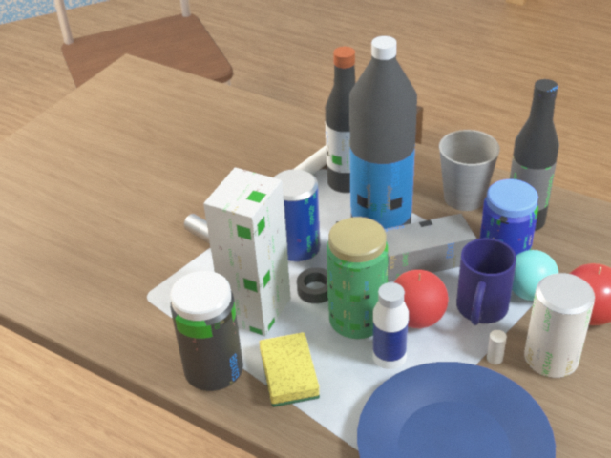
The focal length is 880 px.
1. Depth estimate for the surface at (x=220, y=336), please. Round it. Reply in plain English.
About 102 centimetres from the camera.
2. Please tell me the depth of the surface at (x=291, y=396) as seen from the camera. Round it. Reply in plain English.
Roughly 106 centimetres from the viewpoint.
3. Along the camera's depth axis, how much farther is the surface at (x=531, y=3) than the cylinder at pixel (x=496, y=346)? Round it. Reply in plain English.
That's about 266 centimetres.
